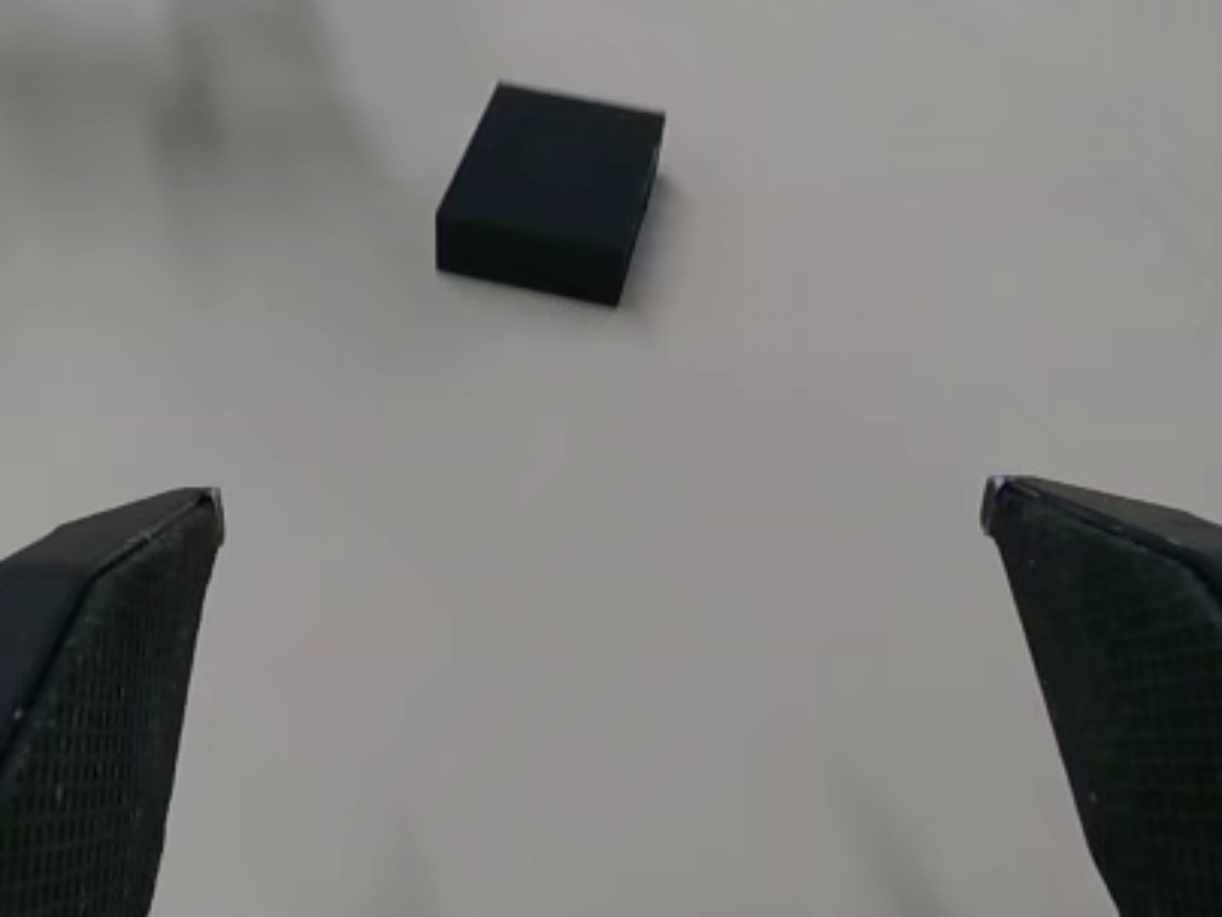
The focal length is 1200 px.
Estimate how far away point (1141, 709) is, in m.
0.08
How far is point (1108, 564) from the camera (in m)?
0.08
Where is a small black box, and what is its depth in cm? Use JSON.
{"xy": [552, 186], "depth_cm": 27.9}
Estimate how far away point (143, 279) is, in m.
0.28
